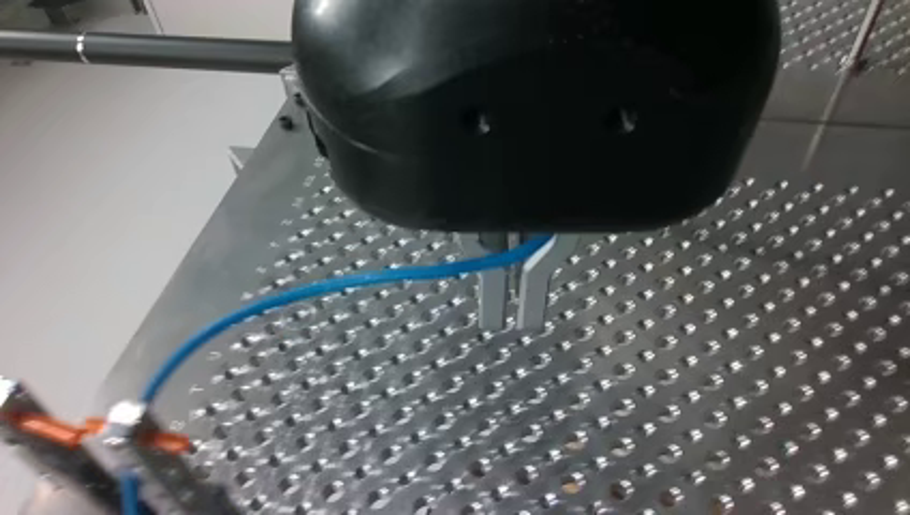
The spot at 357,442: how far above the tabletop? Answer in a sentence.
It's 0 millimetres up.

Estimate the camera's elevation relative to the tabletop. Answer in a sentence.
It's 267 millimetres up.

